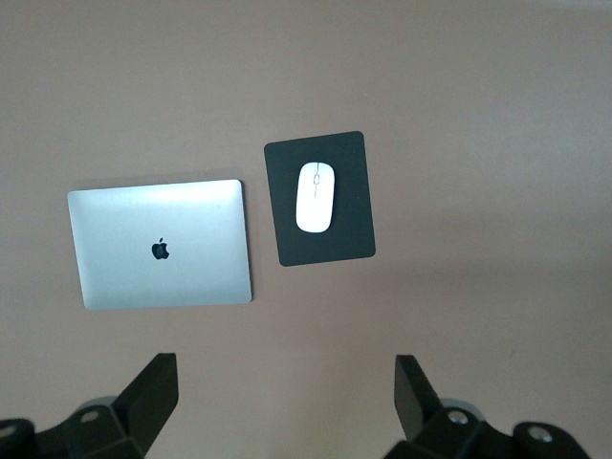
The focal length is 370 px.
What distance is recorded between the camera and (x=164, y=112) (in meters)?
0.610

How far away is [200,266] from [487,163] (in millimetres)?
506

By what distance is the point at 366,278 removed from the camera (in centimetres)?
63.3

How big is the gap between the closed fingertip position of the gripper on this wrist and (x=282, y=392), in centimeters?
55.5

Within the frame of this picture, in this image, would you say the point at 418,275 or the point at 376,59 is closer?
the point at 376,59

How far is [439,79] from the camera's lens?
1.912 ft

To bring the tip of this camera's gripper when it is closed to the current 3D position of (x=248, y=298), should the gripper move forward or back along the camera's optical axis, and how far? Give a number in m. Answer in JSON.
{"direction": "forward", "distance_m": 0.476}

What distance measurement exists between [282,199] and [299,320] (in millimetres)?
214

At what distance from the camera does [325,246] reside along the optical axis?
62.9cm

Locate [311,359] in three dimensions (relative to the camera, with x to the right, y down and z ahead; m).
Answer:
(0.004, 0.223, 0.659)

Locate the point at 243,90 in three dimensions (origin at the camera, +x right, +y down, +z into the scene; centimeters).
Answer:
(-10.6, -23.2, 59.9)

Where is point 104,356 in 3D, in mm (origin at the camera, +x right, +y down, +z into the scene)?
(-376, 226, 676)

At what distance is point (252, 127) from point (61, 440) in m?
0.558

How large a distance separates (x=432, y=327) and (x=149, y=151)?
0.568m

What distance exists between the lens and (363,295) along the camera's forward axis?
25.11 inches

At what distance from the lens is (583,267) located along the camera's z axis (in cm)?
61.3

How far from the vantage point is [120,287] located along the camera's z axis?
0.649m

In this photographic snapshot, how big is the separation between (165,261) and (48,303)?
24.2 cm

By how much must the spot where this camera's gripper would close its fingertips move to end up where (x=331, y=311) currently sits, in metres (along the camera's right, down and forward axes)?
(0.049, 0.073, 0.480)

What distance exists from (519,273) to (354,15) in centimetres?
49.8

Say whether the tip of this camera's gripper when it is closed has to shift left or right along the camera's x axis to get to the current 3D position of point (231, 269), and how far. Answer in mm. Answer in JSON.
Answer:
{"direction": "left", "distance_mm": 121}

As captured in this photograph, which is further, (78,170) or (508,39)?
(78,170)

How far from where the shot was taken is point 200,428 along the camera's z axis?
688 mm

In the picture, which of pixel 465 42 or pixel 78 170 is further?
pixel 78 170

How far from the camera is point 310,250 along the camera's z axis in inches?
24.84
